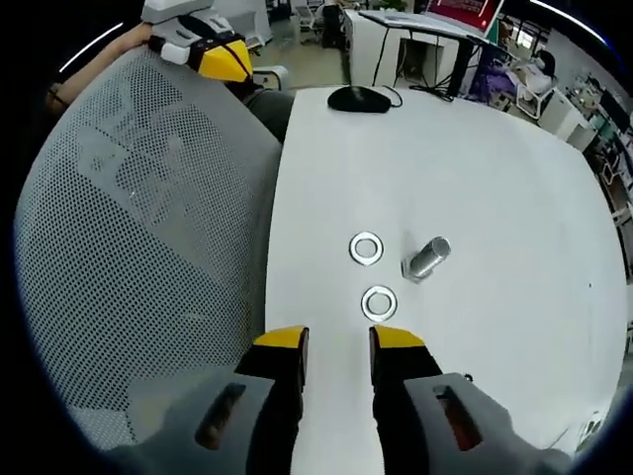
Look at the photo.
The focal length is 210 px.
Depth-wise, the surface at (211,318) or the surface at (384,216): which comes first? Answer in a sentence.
Between the surface at (211,318) and the surface at (384,216), the lens is nearest to the surface at (211,318).
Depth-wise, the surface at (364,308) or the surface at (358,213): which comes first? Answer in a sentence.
Between the surface at (364,308) and the surface at (358,213), the lens is nearest to the surface at (364,308).
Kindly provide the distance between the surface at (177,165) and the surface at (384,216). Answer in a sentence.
Taking depth into account, the surface at (177,165) and the surface at (384,216) are 8.9 inches apart.
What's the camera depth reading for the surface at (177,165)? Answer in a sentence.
Looking through the camera, the surface at (177,165) is about 5.9 inches away.
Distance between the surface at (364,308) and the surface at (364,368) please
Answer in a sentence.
The Euclidean distance from the surface at (364,308) to the surface at (364,368) measures 2.4 inches.
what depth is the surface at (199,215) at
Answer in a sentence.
The distance between the lens and the surface at (199,215) is 6.8 inches.
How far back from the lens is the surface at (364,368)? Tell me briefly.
The surface at (364,368) is at a depth of 6.6 inches.
